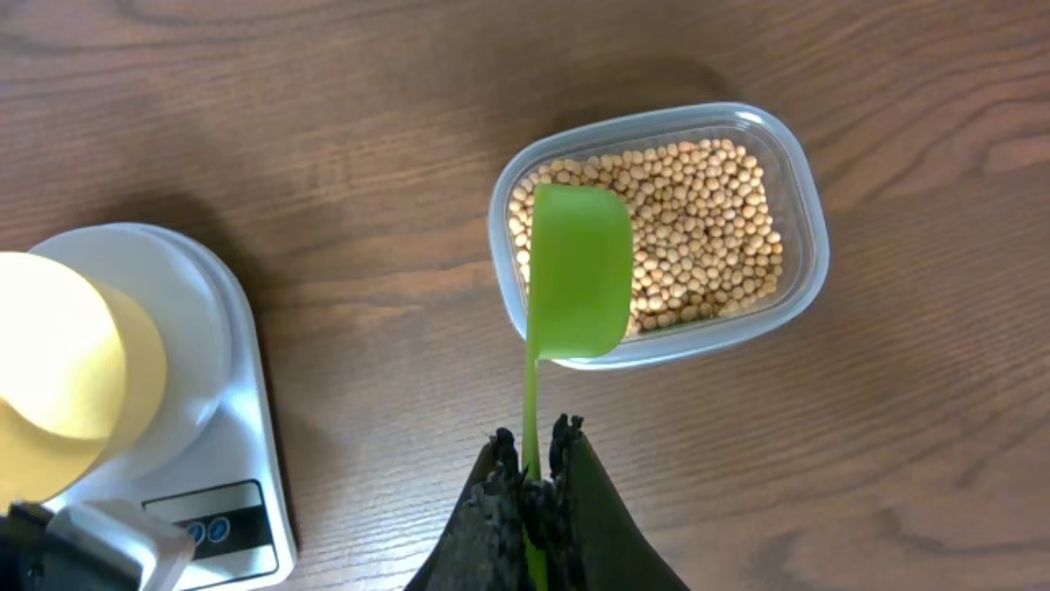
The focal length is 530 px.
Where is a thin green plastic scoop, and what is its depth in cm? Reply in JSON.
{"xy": [581, 261], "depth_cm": 11.3}
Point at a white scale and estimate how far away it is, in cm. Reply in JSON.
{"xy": [199, 470], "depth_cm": 29.6}
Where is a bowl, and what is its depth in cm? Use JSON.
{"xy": [739, 122], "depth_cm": 26.8}
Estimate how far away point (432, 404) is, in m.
0.320
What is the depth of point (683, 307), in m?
0.277
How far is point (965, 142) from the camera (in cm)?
33.6
